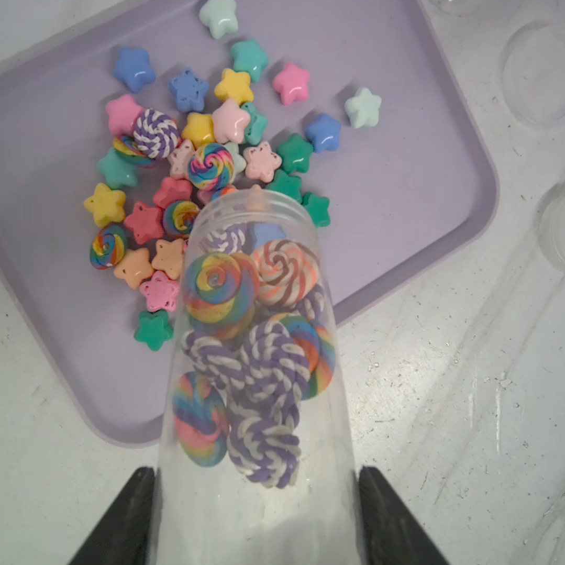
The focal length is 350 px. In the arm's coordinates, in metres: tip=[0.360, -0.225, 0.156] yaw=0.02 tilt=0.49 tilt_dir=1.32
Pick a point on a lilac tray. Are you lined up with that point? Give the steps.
Lilac tray: pixel (412, 159)
Spot straight below the gripper: (252, 484)
Offset right in the image ~ 0.130 m
Offset up in the image ~ 0.130 m
Image right, in the arm's axes = (cos(yaw), sin(yaw)) = (cos(0.02), sin(0.02)) = (1.000, 0.020)
Image up, in the arm's axes = (-sin(yaw), cos(yaw)) = (-0.020, 1.000)
Move = offset right * image right + offset up * image up = 0.130 * (1.000, 0.020) + 0.130 * (-0.020, 1.000) = (0.127, 0.133) m
Goal = tip + move = (0.360, -0.225) + (0.127, 0.133) = (0.487, -0.092) m
Length of the move = sqrt(0.127**2 + 0.133**2) = 0.184 m
Lined up (within 0.02 m)? 0.184 >= 0.02, so no
